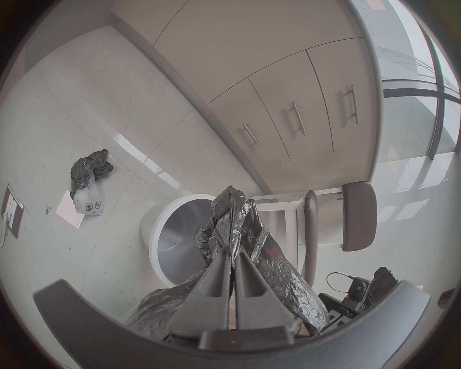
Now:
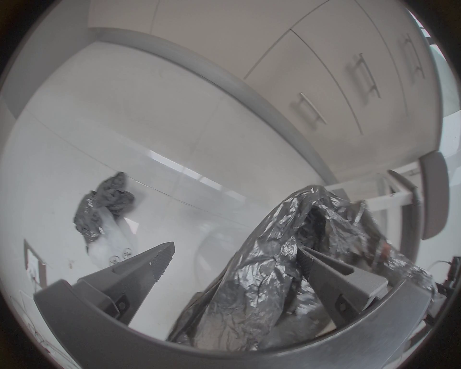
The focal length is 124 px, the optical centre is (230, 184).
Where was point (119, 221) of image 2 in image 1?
[97, 182]
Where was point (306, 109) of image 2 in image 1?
[247, 135]
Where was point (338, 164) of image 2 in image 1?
[272, 181]
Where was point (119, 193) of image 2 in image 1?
[105, 162]
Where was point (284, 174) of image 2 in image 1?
[223, 179]
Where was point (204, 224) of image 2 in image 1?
[153, 199]
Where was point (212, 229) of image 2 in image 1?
[158, 204]
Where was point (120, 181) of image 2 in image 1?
[104, 155]
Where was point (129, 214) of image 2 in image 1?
[104, 179]
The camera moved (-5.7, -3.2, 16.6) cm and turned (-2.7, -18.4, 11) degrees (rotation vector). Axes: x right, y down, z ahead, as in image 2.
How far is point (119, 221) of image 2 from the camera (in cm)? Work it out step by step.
Same point in image 1: (97, 182)
Lens distortion: too large to triangulate
Depth ≈ 21.2 cm
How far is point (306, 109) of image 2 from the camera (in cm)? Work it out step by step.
Same point in image 1: (247, 135)
Lens distortion: too large to triangulate
Depth ≈ 35.5 cm
